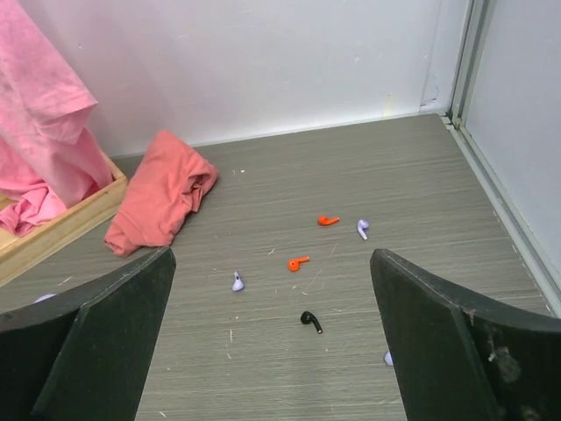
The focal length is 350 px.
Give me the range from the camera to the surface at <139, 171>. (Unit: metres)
0.633 m
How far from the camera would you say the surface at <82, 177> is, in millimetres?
600 mm
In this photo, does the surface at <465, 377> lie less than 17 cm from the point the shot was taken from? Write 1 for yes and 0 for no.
1
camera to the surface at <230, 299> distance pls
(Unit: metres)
0.476 m
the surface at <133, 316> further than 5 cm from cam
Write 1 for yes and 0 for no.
1
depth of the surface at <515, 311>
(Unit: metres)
0.079 m
